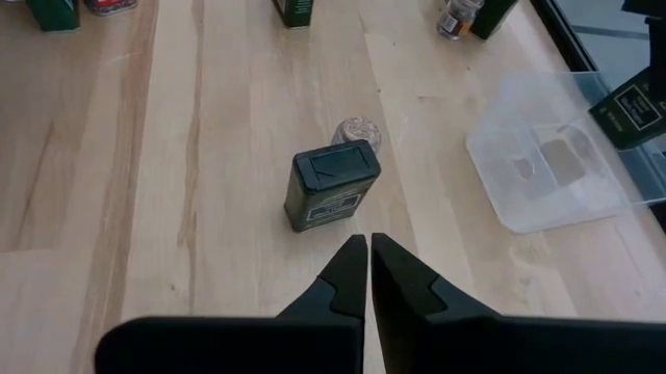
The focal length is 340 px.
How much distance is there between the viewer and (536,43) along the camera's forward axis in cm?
48.9

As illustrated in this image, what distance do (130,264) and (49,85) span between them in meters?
0.189

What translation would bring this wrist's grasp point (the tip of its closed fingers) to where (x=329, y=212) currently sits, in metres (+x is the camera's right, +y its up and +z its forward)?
(-0.015, -0.001, 0.159)

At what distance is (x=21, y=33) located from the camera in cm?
31.7

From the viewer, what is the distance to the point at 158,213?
270mm

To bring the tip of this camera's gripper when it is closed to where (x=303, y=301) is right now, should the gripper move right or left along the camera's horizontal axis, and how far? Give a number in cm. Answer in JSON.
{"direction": "left", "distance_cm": 1.7}

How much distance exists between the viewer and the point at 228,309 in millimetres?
250

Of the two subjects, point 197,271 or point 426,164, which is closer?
point 197,271

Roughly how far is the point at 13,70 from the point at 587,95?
56.1 cm

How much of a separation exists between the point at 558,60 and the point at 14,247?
642 mm

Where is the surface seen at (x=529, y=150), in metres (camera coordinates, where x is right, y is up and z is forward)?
(0.178, 0.035, 0.307)

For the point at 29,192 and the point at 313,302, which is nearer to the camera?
the point at 313,302

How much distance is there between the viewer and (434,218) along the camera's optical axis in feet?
1.053

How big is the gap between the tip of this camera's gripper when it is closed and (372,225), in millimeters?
197

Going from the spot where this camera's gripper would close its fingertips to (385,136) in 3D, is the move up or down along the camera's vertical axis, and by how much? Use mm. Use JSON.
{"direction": "up", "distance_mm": 72}

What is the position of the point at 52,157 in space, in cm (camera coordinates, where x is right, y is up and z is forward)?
(-23.0, 2.5, 27.2)

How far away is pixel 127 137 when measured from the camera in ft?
0.962

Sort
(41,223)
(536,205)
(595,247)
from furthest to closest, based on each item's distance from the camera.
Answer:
1. (595,247)
2. (536,205)
3. (41,223)

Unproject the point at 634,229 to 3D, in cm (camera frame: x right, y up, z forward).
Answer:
(33.0, -4.5, 36.8)

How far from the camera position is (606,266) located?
0.338m

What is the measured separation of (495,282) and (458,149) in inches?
5.62

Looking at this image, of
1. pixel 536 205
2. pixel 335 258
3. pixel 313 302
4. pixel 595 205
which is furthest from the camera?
pixel 595 205

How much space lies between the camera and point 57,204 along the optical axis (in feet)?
0.844

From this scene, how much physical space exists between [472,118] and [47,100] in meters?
0.425

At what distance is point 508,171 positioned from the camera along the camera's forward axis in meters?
0.336

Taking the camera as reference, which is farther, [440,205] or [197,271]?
[440,205]

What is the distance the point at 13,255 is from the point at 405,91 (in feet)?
1.244
